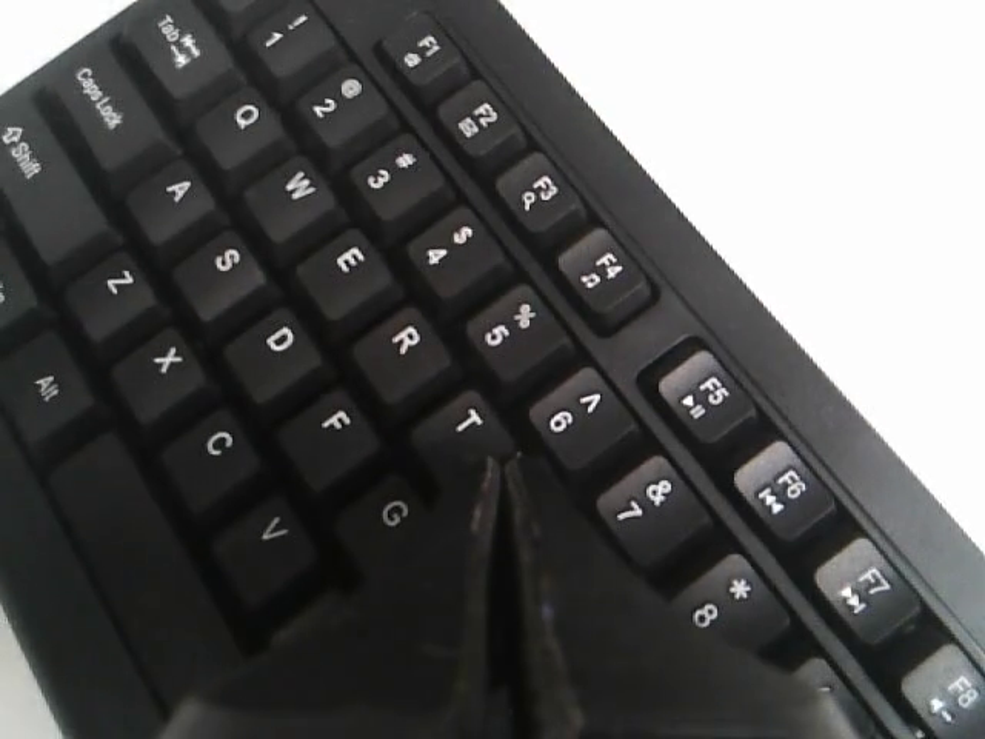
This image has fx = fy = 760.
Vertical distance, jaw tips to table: 2.6 centimeters
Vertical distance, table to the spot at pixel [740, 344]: 1.6 centimeters
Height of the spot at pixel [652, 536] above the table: 1.8 centimeters
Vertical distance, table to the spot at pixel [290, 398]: 1.7 centimeters
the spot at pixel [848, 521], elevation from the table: 1.7 centimeters
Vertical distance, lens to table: 15.0 centimeters
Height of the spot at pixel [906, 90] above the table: 0.0 centimeters
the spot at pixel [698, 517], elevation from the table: 1.8 centimeters
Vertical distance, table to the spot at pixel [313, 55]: 1.8 centimeters
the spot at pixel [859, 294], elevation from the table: 0.0 centimeters
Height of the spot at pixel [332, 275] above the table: 1.8 centimeters
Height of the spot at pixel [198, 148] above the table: 1.7 centimeters
